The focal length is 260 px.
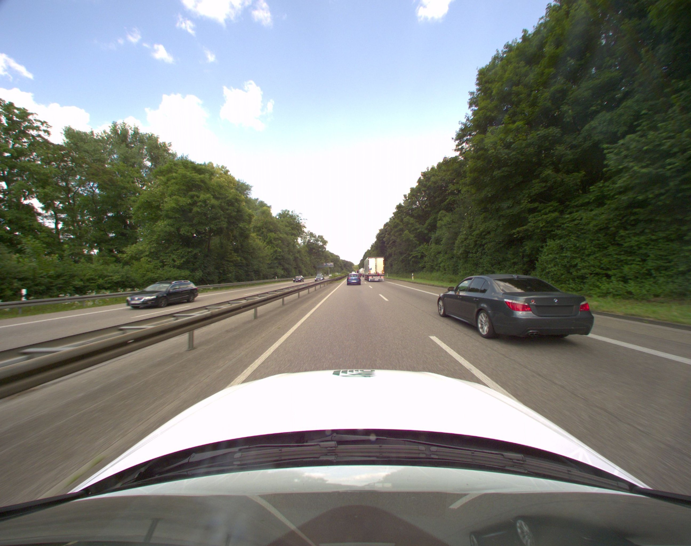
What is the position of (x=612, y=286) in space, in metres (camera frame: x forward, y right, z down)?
(10.91, 11.07, 0.63)

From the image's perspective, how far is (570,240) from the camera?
1364cm

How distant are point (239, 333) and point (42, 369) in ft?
14.5

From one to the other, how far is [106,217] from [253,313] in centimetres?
5586

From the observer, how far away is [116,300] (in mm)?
19027

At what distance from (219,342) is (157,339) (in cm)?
185

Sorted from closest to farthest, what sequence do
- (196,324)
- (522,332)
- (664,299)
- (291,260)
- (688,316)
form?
(522,332)
(196,324)
(688,316)
(664,299)
(291,260)

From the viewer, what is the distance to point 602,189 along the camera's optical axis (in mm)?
13184

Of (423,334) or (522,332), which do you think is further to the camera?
(423,334)

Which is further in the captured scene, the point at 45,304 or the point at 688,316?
the point at 45,304

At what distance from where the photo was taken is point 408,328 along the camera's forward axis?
270 inches

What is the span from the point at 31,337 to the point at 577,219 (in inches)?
933

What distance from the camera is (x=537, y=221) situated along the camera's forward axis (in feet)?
51.3

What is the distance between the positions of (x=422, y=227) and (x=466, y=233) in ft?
68.4

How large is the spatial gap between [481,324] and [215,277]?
34.4m

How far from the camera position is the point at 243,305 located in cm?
790

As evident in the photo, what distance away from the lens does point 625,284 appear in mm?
10755

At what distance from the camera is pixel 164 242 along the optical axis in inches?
1279

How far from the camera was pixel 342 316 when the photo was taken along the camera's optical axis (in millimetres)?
9056

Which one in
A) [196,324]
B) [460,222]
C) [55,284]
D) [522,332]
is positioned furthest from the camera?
[460,222]

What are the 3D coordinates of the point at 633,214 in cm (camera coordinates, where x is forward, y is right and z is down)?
(1092, 1193, -239)

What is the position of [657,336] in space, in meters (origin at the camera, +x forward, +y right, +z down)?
(5.72, 6.79, 1.42)

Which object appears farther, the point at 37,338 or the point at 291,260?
the point at 291,260
